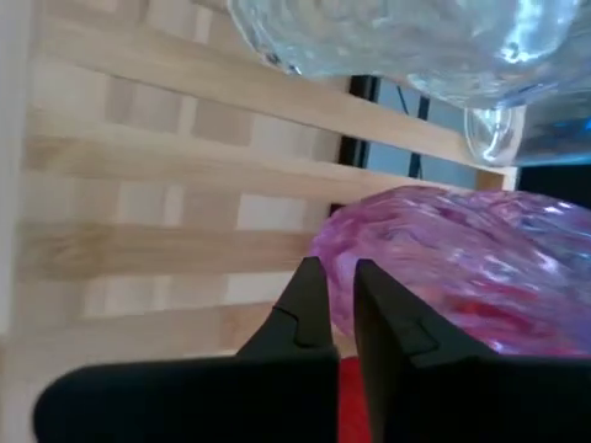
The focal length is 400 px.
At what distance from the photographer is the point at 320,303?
0.077 metres

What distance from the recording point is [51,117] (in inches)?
3.79

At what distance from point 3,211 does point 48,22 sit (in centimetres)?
17.7

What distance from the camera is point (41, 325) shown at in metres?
0.248

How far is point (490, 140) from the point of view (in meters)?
0.216

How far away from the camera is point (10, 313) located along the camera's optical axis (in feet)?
0.778

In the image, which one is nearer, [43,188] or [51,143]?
[51,143]

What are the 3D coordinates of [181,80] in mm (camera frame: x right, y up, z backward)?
(-32, 40, -112)

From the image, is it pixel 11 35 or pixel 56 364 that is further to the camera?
pixel 56 364

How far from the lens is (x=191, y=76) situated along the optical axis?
0.371 feet

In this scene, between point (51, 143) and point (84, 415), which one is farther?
point (51, 143)

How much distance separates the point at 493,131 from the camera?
21.5 centimetres

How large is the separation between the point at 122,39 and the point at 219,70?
0.089 feet

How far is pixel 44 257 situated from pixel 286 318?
230 millimetres

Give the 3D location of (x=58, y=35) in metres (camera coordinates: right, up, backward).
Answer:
(-0.056, 0.044, -0.094)

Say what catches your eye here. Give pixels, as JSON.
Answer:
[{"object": "squat pink vase", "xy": [499, 265]}]

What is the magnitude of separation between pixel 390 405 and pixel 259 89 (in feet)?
0.320

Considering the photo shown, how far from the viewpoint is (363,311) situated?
0.085 m
